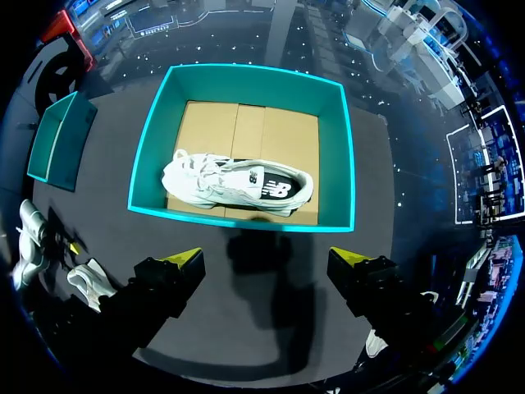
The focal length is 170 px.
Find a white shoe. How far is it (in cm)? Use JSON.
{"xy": [234, 185], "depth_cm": 27.9}
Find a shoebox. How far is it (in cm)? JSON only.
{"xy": [246, 71], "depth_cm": 28.8}
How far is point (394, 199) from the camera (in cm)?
43.4
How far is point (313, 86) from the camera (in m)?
0.31
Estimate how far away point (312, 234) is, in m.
0.39
